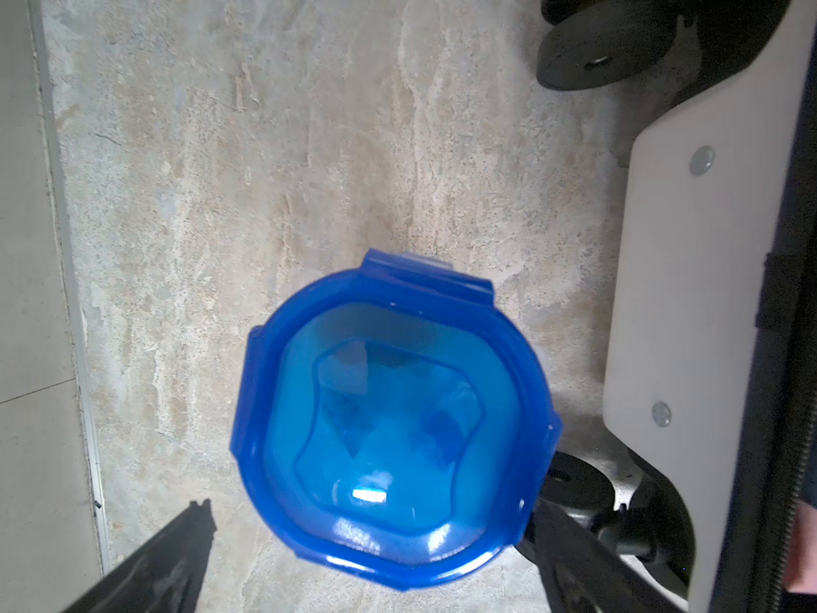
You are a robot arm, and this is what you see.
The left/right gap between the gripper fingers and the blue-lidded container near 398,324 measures 0.7 centimetres right.
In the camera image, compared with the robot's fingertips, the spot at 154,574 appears lower.
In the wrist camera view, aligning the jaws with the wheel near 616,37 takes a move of 11.2 centimetres right and 12.7 centimetres up.
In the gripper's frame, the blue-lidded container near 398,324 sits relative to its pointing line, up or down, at 4.6 centimetres up.
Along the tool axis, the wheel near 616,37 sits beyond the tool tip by 13.0 centimetres.
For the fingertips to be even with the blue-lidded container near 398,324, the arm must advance 2.0 centimetres.
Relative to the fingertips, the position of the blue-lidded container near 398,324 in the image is higher.
